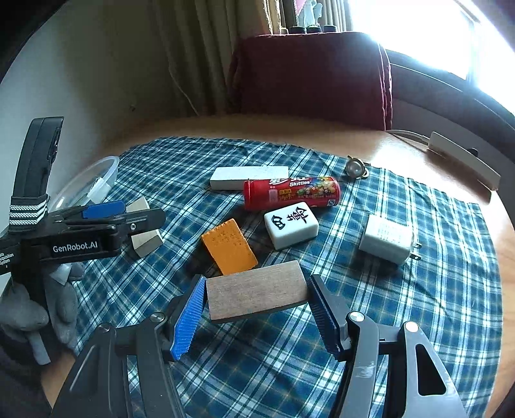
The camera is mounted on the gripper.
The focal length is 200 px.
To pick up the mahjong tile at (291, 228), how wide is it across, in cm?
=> 4.1 centimetres.
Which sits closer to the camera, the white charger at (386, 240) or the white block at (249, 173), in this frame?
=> The white charger.
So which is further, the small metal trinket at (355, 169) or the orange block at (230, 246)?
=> The small metal trinket.
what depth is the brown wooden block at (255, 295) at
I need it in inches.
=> 4.2 inches.
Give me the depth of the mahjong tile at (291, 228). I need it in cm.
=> 15.5 centimetres.
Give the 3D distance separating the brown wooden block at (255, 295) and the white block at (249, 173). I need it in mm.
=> 153 millimetres.
